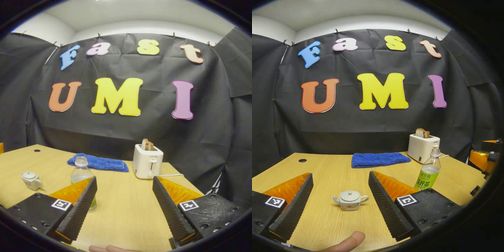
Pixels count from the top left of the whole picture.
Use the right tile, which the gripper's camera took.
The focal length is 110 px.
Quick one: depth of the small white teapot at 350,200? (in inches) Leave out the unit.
8.2
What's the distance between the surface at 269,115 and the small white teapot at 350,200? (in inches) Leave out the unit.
35.2
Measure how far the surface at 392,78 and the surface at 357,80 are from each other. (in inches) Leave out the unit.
9.8
